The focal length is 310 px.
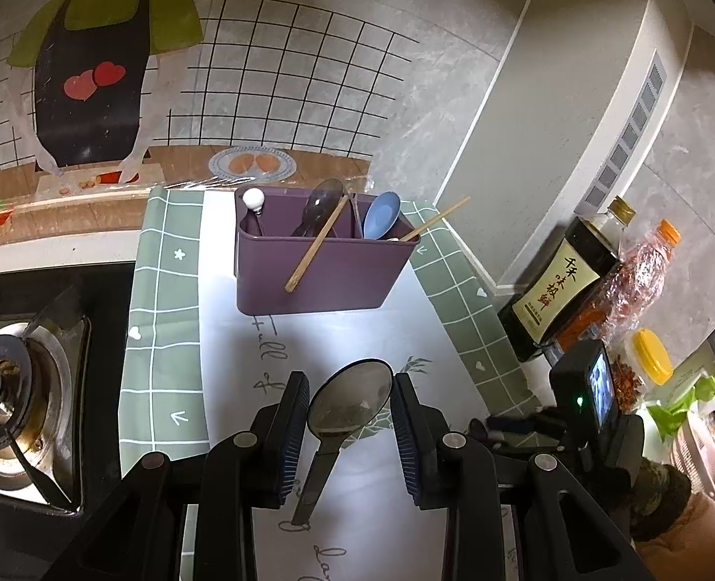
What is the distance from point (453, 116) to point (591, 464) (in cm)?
46.9

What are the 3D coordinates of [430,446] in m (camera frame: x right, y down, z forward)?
(0.019, 0.040, 0.073)

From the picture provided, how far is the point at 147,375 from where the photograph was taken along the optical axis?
0.740 feet

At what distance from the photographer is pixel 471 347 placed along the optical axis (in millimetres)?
395

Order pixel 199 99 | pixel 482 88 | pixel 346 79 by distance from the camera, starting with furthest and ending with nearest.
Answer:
pixel 482 88
pixel 346 79
pixel 199 99

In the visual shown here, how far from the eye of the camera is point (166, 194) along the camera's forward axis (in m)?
0.333

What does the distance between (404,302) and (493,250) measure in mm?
156

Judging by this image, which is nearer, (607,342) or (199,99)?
(199,99)

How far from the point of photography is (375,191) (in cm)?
47.5

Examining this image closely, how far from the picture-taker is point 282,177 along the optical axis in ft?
1.318

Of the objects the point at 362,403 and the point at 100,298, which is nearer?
the point at 362,403

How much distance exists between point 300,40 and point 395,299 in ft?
1.149

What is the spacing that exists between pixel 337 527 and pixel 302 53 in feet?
1.564

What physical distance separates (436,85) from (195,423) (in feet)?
1.618

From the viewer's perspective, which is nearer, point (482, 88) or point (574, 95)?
point (574, 95)

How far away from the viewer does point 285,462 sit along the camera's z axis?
7.2 centimetres

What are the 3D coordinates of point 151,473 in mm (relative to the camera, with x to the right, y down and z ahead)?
(-50, 44, 54)

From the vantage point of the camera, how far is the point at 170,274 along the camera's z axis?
30.3 centimetres

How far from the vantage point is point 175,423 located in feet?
0.693

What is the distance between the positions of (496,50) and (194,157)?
45.7cm

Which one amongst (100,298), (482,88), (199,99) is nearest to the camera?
(100,298)

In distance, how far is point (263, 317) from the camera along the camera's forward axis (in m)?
0.324

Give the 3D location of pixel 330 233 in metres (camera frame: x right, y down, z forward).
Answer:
(-0.027, -0.058, 0.315)
